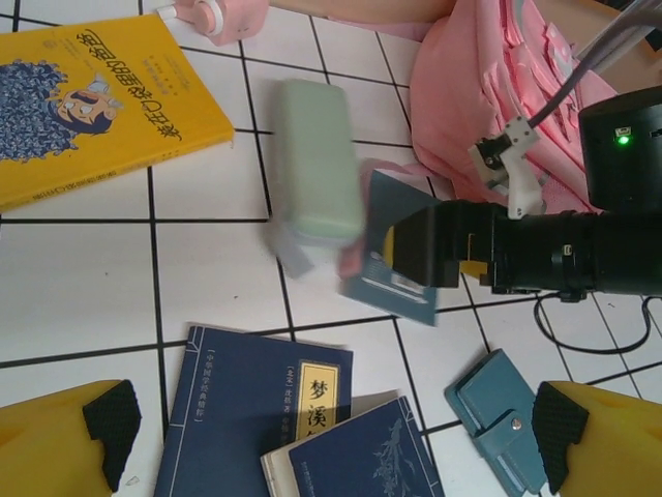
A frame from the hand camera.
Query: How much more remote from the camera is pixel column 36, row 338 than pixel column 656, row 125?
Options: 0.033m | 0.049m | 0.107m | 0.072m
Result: 0.049m
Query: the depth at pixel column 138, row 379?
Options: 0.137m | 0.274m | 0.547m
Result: 0.274m
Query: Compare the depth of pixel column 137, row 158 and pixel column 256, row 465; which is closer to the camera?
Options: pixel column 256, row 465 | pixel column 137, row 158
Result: pixel column 256, row 465
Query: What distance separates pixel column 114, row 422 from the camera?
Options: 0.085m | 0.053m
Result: 0.085m
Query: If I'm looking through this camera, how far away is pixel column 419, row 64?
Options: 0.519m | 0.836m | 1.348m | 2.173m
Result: 0.519m
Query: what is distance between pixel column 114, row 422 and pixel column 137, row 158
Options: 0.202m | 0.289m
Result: 0.289m
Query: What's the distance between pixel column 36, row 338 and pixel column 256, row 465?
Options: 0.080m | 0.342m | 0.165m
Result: 0.165m
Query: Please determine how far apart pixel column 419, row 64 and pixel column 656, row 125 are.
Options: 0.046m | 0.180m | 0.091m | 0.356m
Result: 0.356m
